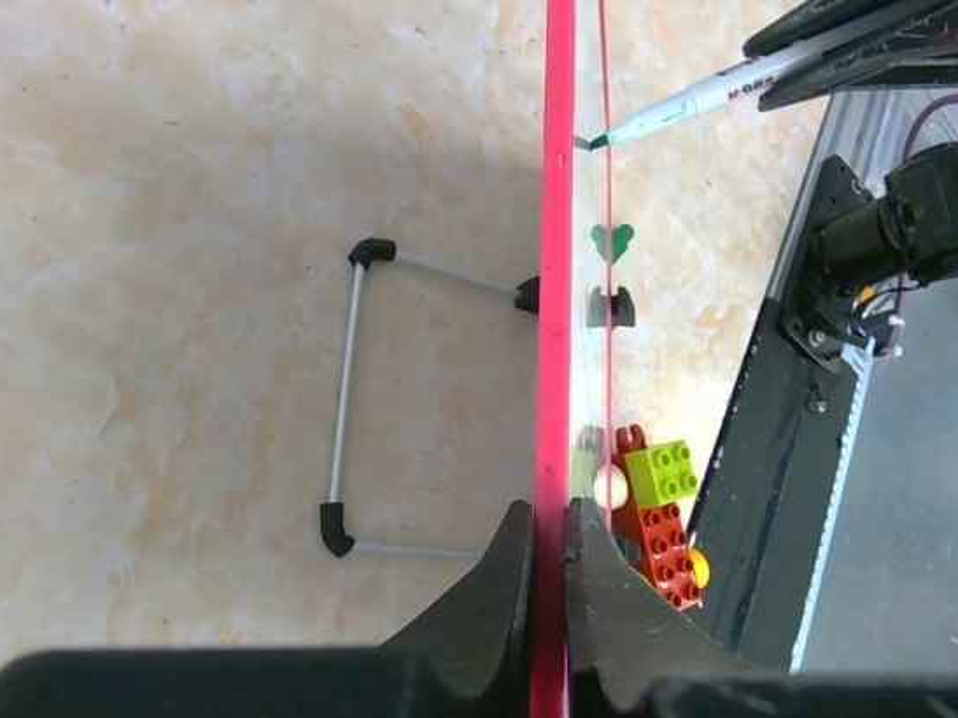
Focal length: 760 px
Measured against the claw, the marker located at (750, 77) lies right.
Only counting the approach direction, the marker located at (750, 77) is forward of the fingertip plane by 151 millimeters.
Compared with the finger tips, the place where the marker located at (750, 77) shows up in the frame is higher.
